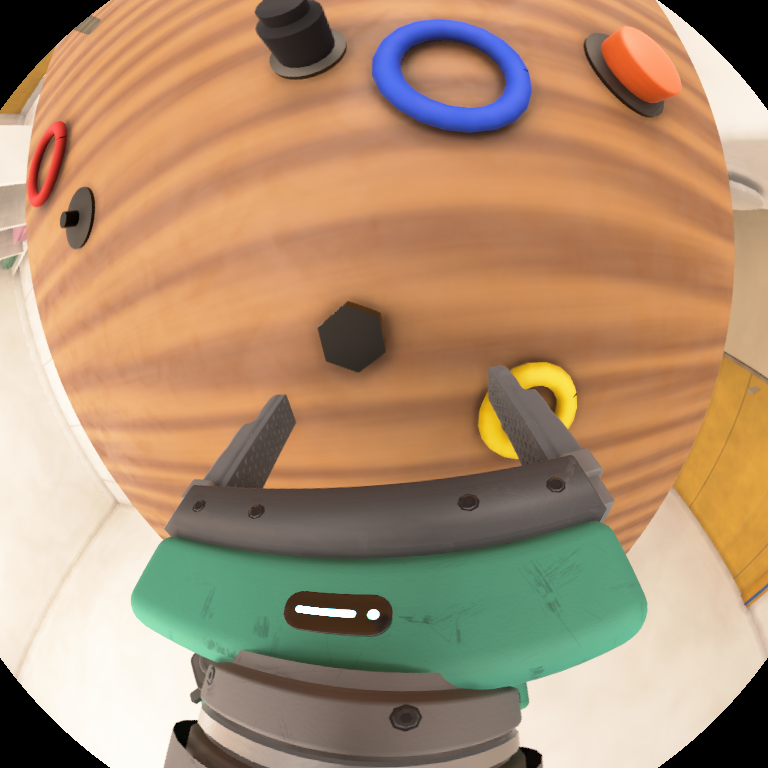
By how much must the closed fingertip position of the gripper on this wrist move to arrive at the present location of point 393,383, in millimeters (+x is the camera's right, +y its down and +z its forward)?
(5, -7, 27)

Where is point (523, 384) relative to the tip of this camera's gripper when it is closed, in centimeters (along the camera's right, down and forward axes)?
(8.3, -0.7, 0.5)

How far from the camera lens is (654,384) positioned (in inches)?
6.60

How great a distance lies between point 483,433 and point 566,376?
0.221 feet

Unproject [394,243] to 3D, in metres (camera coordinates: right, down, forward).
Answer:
(0.006, -0.076, 0.141)

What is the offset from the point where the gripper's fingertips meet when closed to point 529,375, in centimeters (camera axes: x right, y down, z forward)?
(8.7, -1.2, 0.4)

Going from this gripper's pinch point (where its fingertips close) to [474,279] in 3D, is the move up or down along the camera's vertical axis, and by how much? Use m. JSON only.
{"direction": "up", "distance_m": 0.066}

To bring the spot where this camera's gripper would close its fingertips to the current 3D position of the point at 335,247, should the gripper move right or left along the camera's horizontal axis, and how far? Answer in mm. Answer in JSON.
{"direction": "left", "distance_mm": 28}

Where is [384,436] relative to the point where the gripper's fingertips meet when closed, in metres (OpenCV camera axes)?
(-0.001, 0.030, 0.045)

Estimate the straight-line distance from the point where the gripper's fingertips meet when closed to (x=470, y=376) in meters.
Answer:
0.06

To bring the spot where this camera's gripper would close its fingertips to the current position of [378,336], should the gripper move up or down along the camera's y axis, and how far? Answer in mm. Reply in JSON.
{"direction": "up", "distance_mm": 33}

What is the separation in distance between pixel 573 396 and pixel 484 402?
64 millimetres

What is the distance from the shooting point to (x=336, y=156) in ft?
0.39

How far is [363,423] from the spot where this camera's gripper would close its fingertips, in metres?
0.05

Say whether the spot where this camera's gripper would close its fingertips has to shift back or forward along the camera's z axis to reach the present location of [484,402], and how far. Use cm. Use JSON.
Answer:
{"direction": "forward", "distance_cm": 1.9}

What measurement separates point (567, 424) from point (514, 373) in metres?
0.06

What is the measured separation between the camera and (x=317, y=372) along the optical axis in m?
0.18

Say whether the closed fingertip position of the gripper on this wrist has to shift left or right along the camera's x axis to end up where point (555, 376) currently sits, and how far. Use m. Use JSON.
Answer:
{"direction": "right", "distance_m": 0.106}

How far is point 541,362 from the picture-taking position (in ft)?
0.52

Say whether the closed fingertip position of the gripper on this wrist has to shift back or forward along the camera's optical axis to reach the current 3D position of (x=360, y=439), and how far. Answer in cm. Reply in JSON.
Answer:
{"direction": "forward", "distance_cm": 4.8}
